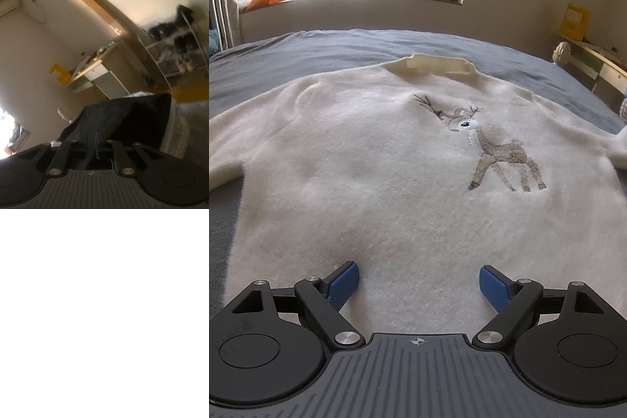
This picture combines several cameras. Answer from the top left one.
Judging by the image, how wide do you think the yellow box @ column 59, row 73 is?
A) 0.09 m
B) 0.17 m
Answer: B)
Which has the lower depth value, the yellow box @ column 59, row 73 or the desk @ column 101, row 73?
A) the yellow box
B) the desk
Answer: B)
